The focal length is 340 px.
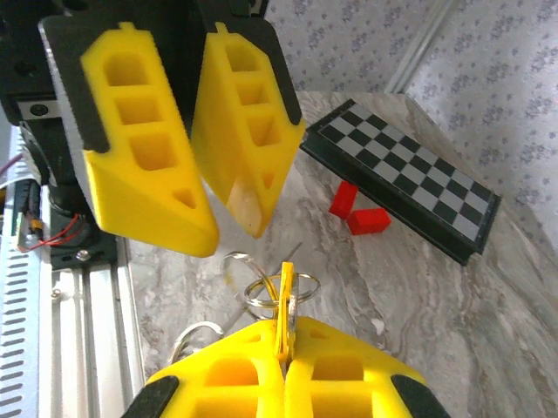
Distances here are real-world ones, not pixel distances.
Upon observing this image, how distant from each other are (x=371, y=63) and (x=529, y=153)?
0.413 meters

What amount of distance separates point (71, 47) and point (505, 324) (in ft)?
2.025

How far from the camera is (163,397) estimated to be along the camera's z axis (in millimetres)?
58

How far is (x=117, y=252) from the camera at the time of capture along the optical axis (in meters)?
0.416

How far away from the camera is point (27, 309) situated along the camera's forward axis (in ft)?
1.168

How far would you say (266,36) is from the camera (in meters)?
0.117

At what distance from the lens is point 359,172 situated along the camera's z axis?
58.9cm

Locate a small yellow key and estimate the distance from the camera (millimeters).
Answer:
(285, 292), 75 millimeters

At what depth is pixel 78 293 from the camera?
380 mm

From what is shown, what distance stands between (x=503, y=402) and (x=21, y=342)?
56.4 cm

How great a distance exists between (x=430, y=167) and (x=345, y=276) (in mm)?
300

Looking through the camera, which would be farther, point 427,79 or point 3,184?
point 427,79

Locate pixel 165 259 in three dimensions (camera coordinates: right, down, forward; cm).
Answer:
(-14.5, 6.4, 43.0)

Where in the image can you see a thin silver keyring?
[255, 301]

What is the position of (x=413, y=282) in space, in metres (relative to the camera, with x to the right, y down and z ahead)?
(0.202, 0.111, 0.513)

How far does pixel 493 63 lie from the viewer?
0.713m

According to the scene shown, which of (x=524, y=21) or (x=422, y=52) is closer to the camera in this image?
(x=524, y=21)

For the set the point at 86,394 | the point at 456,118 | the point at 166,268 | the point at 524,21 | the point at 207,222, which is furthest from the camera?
the point at 456,118

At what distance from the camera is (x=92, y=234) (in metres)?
0.417
